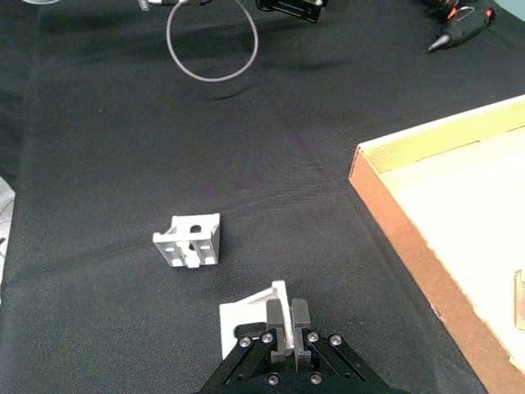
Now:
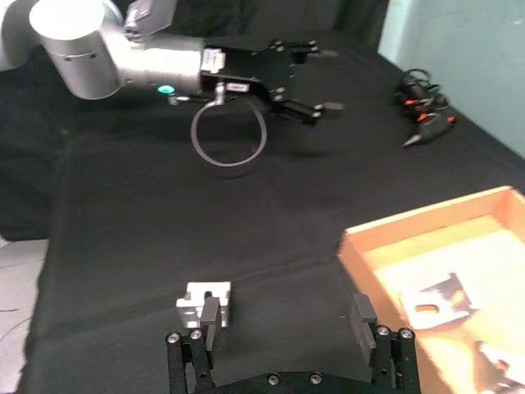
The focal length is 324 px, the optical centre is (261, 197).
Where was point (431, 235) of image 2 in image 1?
[462, 151]
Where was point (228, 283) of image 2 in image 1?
[218, 215]
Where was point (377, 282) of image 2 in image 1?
[397, 205]
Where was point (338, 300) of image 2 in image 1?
[348, 229]
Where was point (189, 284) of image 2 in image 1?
[173, 218]
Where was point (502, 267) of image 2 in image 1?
out of view
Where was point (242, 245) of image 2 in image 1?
[235, 172]
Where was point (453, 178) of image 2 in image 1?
[489, 85]
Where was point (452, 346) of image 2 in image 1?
[485, 277]
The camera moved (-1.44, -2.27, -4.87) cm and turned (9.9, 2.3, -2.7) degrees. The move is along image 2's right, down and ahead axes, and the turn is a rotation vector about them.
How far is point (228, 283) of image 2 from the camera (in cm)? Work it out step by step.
Match in image 1: (218, 215)
Lens distortion: small
Without the rotation = (218, 215) rotated by (-9.9, -2.3, 2.7) degrees = (201, 270)
Parallax in x = 201 - 228 = -27 px
Pixels from centre = 201 - 261 = -60 px
Depth = (focal length × move right - pixels from centre × move ahead) / parallax = (324 × (-1.44) - (-60) × (-4.87)) / (-27) = (-466.56 - 292.2) / (-27) = -758.76 / (-27) = 28.1 cm
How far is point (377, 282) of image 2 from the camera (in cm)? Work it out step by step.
Match in image 1: (397, 205)
Lens distortion: small
Without the rotation = (397, 205) rotated by (-9.9, -2.3, 2.7) degrees = (383, 267)
Parallax in y = 267 - 282 = -15 px
Pixels from centre = 267 - 197 = 70 px
Depth = (focal length × move down - pixels from centre × move ahead) / parallax = (324 × (-2.27) - 70 × (-4.87)) / (-15) = (-735.48 - (-340.9)) / (-15) = -394.58 / (-15) = 26.3 cm
